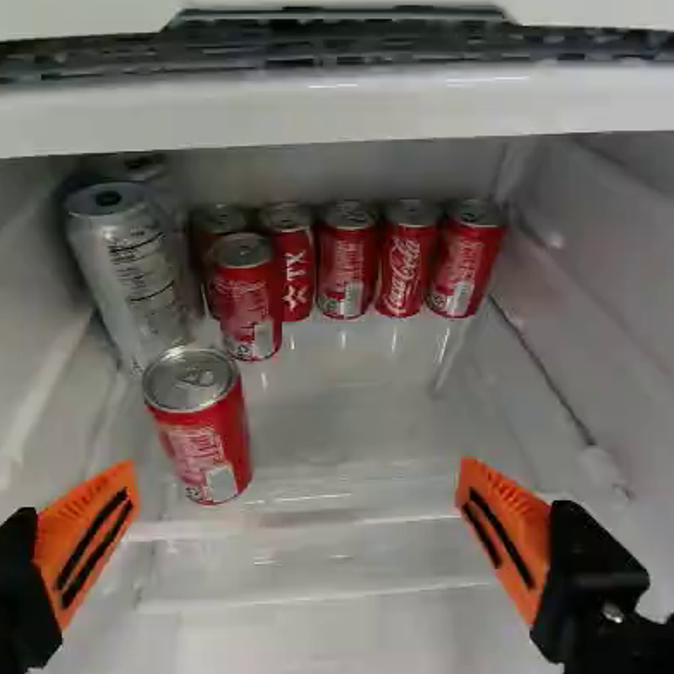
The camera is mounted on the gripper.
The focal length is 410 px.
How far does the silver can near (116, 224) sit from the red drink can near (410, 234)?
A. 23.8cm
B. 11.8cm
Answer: A.
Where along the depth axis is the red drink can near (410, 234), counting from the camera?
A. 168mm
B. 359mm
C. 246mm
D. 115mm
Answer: B.
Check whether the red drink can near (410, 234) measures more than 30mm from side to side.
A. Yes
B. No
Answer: A.
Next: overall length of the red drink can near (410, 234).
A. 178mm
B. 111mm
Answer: B.
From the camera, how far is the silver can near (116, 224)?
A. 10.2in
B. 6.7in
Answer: A.
